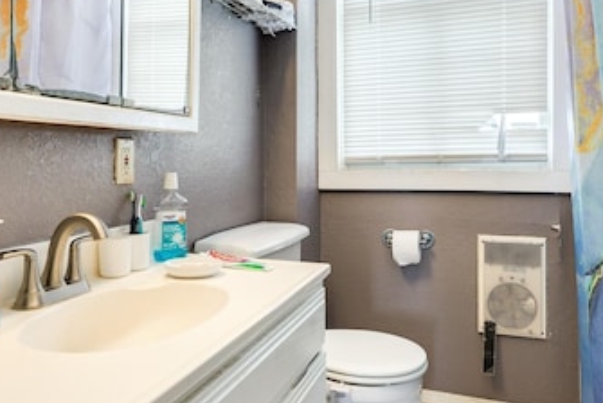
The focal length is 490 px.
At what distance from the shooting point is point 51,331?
2.88 feet

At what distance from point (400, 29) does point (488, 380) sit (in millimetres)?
1550

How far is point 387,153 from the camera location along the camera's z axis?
2177 millimetres

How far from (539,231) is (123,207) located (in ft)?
5.25

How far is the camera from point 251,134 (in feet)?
6.32

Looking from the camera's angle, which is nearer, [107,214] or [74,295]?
[74,295]

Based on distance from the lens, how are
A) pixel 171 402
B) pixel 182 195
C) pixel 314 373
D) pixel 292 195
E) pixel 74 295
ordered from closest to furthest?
1. pixel 171 402
2. pixel 74 295
3. pixel 314 373
4. pixel 182 195
5. pixel 292 195

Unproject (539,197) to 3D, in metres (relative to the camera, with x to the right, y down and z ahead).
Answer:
(0.95, -0.03, 1.98)

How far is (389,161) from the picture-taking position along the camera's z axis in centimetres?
218

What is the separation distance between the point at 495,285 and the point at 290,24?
1.35 m

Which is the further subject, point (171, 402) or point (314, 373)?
point (314, 373)

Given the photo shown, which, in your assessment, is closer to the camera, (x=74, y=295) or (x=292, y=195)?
(x=74, y=295)

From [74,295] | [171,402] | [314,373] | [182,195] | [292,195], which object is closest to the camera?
[171,402]

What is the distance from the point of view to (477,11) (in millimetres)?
2007

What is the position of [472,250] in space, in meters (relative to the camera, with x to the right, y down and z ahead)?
(0.71, 0.20, 2.08)

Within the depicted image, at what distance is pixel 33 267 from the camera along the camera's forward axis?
90cm

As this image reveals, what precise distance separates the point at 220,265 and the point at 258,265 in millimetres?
100

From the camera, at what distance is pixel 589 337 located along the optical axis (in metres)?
1.59

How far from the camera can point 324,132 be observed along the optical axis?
2.22 m

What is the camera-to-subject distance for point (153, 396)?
0.58m

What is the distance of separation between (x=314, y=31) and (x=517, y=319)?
1504 mm

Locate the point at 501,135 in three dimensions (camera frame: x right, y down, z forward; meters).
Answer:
(0.82, -0.28, 2.01)

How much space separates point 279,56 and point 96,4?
98cm
